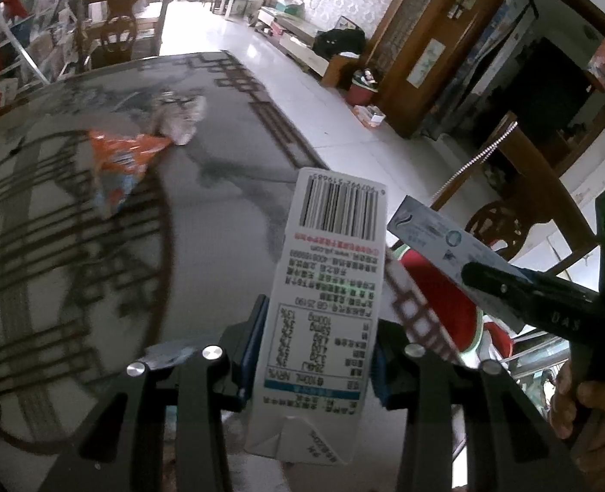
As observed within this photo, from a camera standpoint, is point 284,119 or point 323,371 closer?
point 323,371

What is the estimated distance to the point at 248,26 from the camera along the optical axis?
288.4 cm

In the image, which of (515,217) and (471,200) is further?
(471,200)

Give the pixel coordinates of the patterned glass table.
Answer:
(58,243)

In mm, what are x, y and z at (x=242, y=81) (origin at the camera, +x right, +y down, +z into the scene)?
(-126, -329, 454)

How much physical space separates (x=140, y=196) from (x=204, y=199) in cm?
7.9

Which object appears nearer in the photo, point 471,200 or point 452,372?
point 452,372

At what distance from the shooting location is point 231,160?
332mm

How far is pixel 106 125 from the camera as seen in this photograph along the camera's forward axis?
294 millimetres

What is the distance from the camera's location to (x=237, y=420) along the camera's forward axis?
0.19 meters

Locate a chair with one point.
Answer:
[118, 27]

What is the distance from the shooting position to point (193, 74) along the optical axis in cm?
42.5

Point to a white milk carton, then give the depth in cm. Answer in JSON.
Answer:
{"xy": [326, 299], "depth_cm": 8.9}

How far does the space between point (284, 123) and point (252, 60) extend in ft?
8.09

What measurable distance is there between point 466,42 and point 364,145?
1.30 m

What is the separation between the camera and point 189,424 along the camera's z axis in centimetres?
5.0

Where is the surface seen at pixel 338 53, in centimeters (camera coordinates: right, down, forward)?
(31.2, -178.0, 198.3)

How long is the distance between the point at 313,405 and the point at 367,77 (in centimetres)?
248.5

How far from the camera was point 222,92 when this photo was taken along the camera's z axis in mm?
413

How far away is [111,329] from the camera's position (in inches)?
7.34
